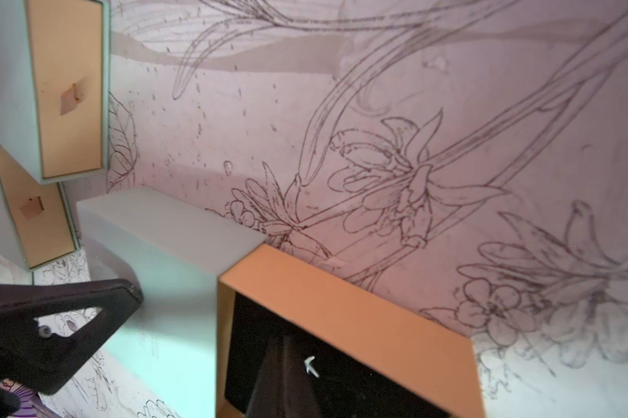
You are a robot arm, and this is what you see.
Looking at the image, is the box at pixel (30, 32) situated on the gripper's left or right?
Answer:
Confirmed: left.
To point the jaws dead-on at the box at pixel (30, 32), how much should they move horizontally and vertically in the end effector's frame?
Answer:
The gripper should go 110 millimetres left and 99 millimetres up.
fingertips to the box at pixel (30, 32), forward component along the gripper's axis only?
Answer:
Around 68 millimetres forward.
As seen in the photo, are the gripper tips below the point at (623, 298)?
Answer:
Yes.
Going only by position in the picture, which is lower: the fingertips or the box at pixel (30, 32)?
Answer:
In the picture, the fingertips appear lower than the box at pixel (30, 32).
